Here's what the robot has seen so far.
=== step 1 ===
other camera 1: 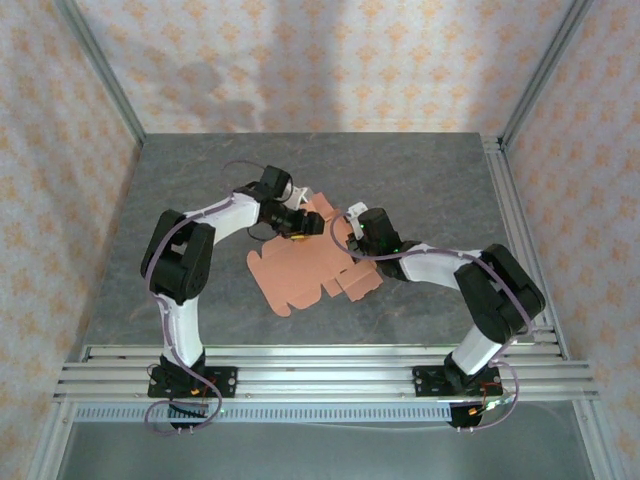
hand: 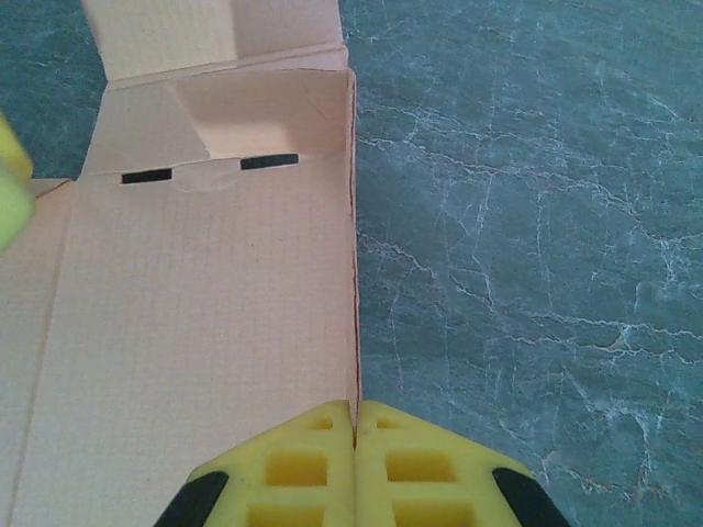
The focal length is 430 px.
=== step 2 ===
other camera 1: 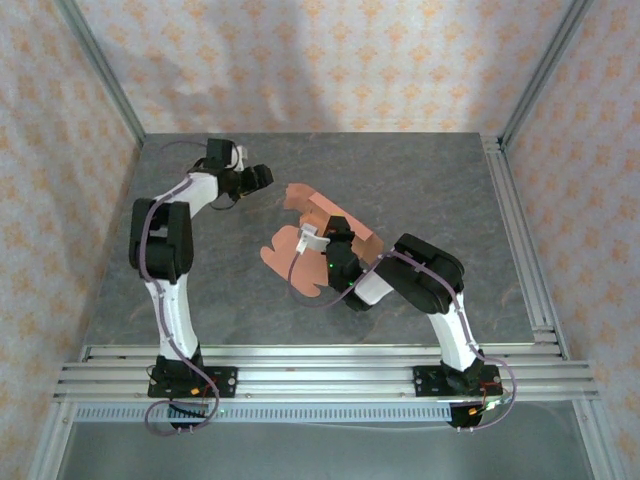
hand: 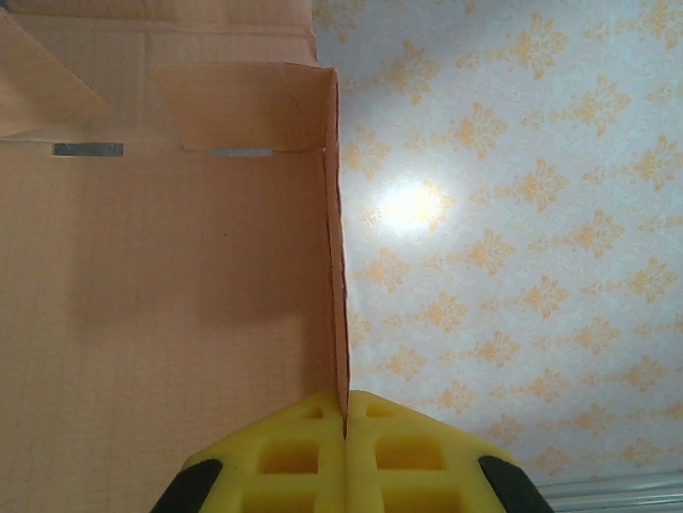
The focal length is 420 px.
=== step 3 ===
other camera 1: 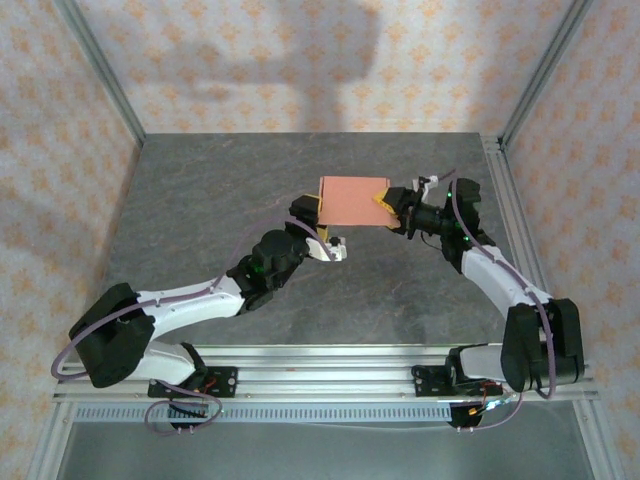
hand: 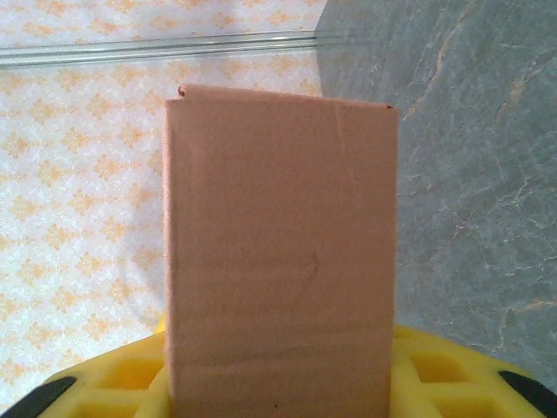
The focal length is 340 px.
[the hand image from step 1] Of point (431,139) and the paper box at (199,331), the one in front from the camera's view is the paper box at (199,331).
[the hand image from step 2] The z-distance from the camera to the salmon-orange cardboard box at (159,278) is 12.6 cm.
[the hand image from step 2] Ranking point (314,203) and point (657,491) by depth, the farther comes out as point (657,491).
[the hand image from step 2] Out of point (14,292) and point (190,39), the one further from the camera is point (190,39).
